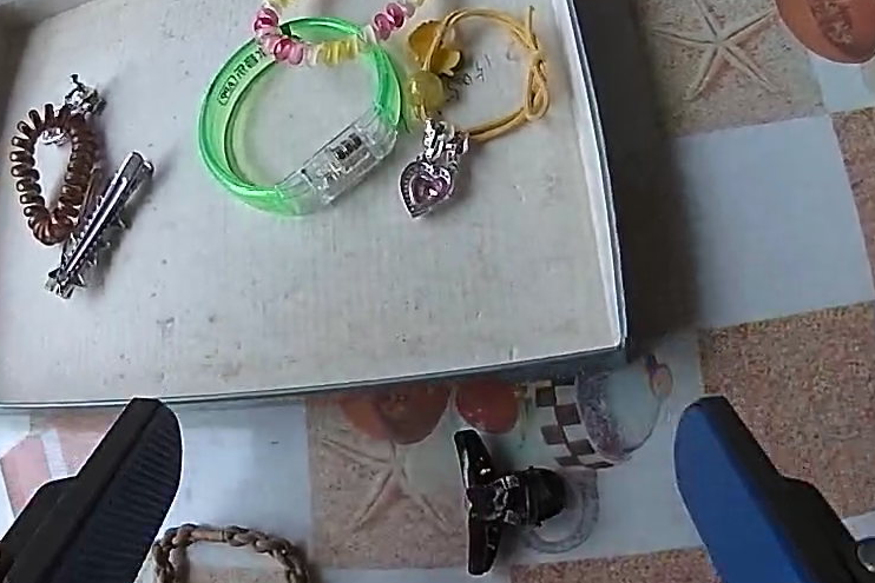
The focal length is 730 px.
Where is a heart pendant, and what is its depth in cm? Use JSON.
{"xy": [433, 176], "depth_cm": 23.9}
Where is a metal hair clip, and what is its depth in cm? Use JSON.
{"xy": [104, 224], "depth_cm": 26.6}
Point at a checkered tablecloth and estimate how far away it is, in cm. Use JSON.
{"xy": [855, 180], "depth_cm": 21.1}
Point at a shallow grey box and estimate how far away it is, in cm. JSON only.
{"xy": [265, 397], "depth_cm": 20.5}
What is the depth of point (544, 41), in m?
0.254
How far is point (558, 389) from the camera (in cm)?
21.6
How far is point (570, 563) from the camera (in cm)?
19.6
